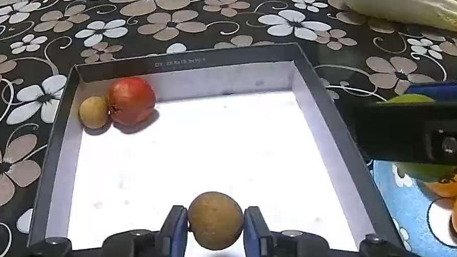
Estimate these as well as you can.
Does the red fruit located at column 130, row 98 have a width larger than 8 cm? no
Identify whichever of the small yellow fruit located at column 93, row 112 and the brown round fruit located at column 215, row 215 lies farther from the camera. the small yellow fruit
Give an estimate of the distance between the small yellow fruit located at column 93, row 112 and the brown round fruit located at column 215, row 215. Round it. 15 cm
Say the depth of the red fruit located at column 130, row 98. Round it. 26 cm
